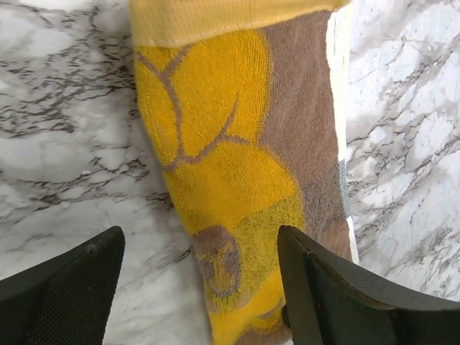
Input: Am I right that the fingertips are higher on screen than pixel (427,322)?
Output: Yes.
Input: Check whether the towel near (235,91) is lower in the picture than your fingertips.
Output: No.
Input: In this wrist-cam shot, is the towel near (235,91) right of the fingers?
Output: yes
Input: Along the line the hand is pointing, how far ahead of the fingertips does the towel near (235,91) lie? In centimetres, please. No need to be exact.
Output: Roughly 7 centimetres.
